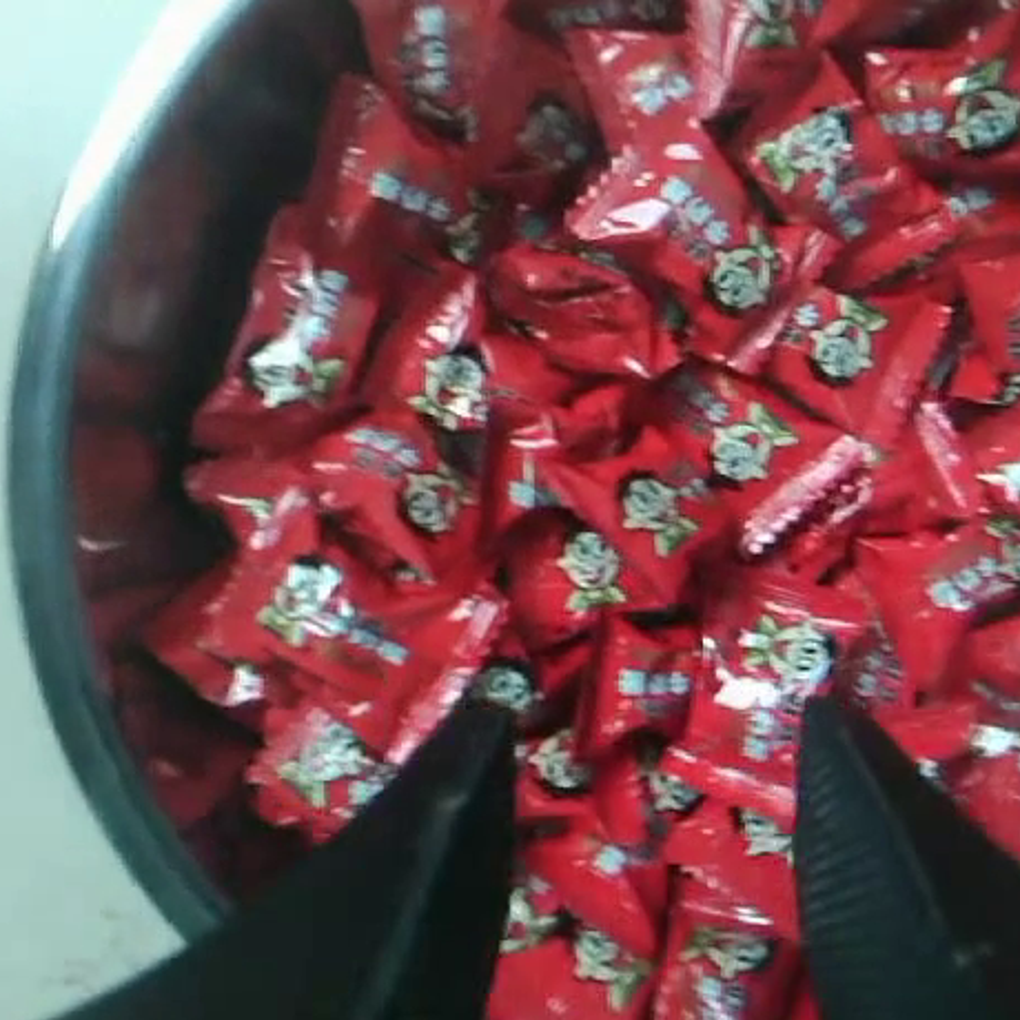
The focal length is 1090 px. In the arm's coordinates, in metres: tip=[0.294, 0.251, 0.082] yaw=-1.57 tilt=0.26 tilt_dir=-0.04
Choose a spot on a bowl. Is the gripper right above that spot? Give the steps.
Bowl: pixel (47, 444)
Going straight down, the gripper lands at: (648, 618)
Error right in the image ≈ -0.095 m
Error up in the image ≈ 0.030 m
Image right, in the arm's axes = (cos(yaw), sin(yaw)) = (cos(-1.57), sin(-1.57)) = (0.001, -1.000)
Image up, in the arm's axes = (-sin(yaw), cos(yaw)) = (1.000, 0.001)
Move = error right × image right + error up × image up = -0.095 × (0.001, -1.000) + 0.030 × (1.000, 0.001) = (0.030, 0.095) m
Goal = tip + move = (0.294, 0.251) + (0.030, 0.095) = (0.324, 0.346) m
Length of the move = √(0.030² + 0.095²) = 0.100 m
Lined up (within 0.02 m)? 0.100 ≥ 0.02, so no
